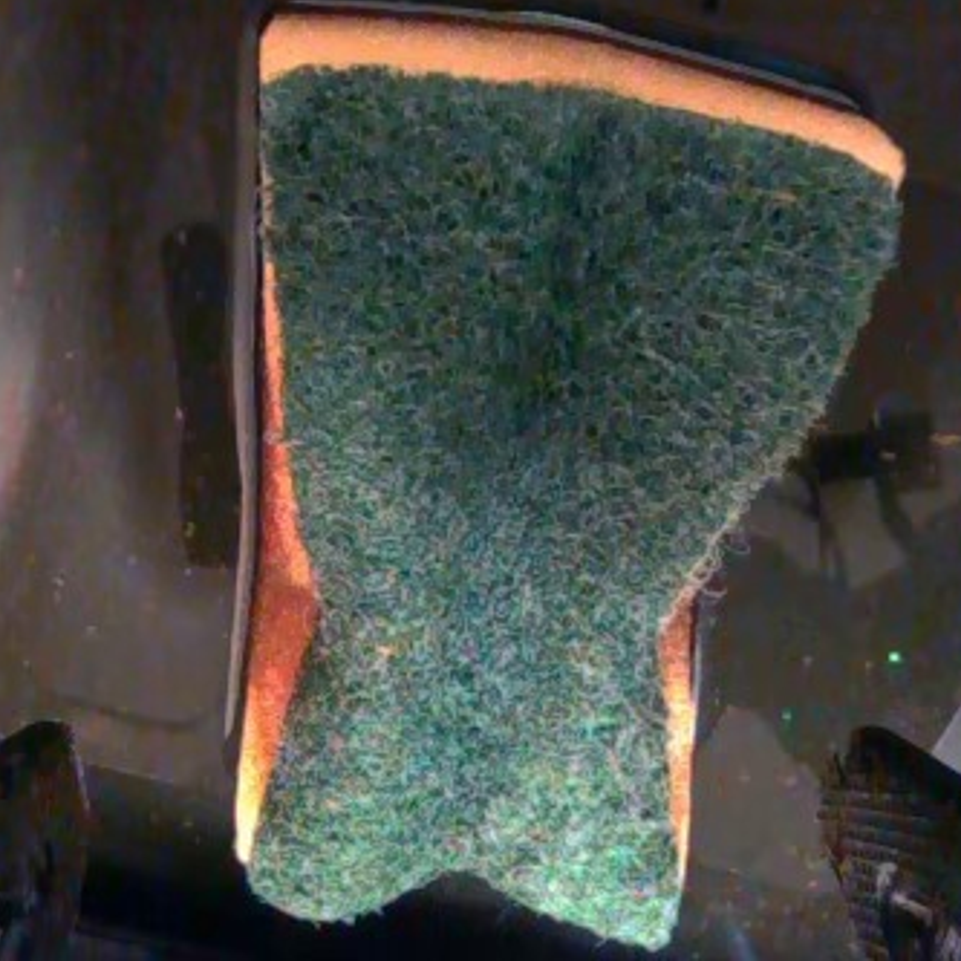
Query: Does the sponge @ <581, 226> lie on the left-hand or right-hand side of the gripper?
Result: right
